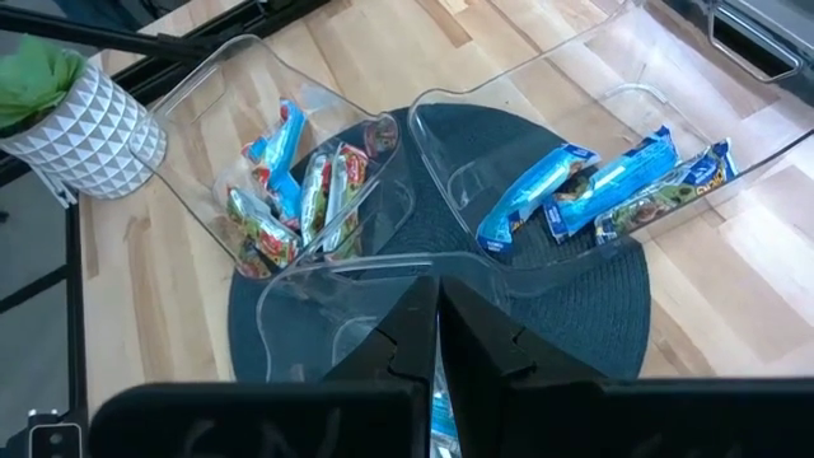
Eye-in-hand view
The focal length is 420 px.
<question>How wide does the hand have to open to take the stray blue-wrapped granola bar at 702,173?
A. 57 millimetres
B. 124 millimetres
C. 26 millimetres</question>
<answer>C</answer>
